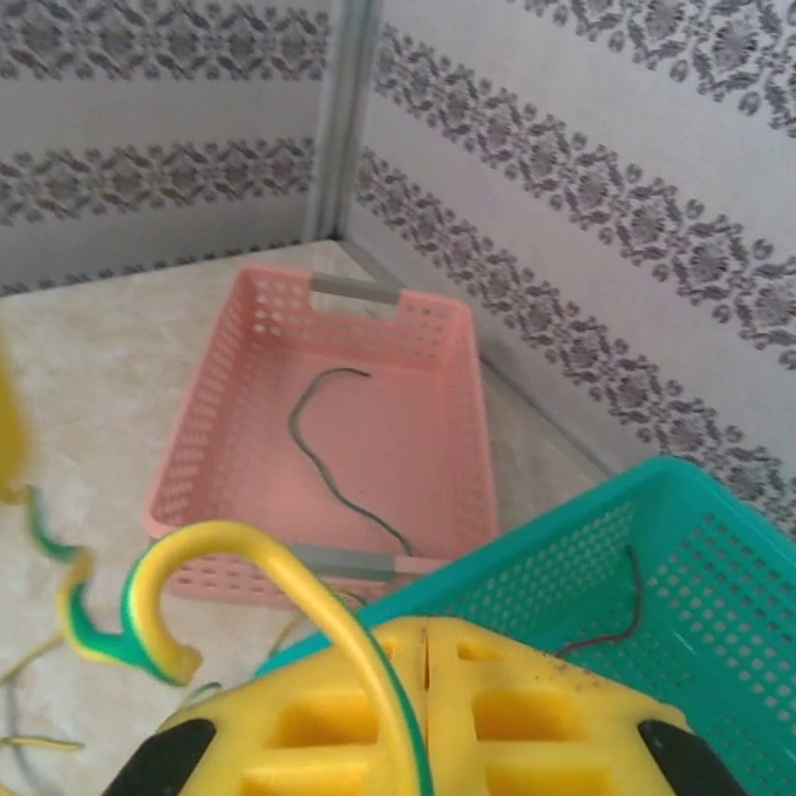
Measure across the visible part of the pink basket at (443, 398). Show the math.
Real span ≈ 22.1 cm
Opposite edges: (192, 380), (493, 484)
Span in the image = √((493 − 192)² + (484 − 380)²) = 318 px
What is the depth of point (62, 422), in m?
0.501
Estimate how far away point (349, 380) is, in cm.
60.5
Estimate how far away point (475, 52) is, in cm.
60.5
